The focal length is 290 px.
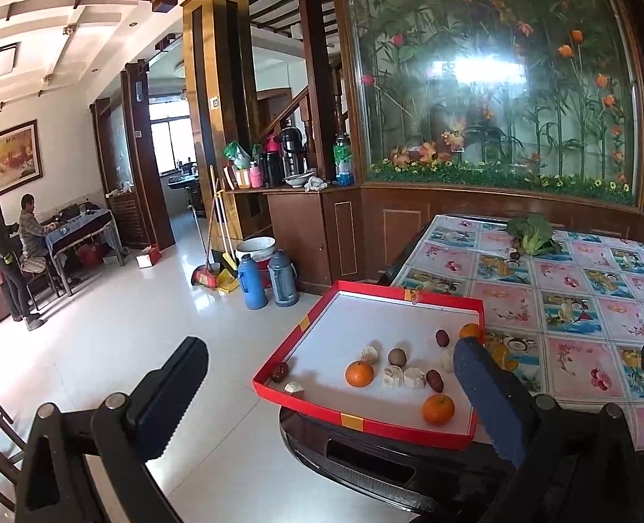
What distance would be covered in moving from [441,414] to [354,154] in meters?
1.519

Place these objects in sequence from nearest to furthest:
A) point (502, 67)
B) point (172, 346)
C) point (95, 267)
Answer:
point (502, 67), point (172, 346), point (95, 267)

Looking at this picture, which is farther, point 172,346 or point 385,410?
point 172,346

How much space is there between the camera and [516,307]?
424mm

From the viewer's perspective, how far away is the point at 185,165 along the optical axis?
4.566m

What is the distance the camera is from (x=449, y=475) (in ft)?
0.675

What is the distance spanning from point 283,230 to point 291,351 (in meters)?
1.498

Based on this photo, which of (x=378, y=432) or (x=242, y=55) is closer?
(x=378, y=432)

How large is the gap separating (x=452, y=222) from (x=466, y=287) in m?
0.377

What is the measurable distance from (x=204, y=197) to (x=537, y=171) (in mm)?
2288

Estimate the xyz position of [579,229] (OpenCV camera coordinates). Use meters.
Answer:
(1.329, -0.160, 1.061)

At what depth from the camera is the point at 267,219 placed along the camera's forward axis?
2.304m

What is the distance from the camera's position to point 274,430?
3.371 feet

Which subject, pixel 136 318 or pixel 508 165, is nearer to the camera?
pixel 508 165

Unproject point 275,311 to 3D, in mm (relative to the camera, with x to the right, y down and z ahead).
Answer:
(-298, 320, 1822)

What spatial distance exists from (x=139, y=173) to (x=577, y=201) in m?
3.918

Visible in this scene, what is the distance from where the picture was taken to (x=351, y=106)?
57.85 inches

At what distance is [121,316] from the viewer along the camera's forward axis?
1891 millimetres

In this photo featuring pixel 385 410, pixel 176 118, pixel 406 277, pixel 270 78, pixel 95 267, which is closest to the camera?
pixel 385 410

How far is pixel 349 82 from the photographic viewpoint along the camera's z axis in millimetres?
1413

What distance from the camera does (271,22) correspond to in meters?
2.921

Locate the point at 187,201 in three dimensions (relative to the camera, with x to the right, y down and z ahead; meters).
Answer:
(-2.111, -0.936, 4.162)

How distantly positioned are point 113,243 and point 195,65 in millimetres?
2377
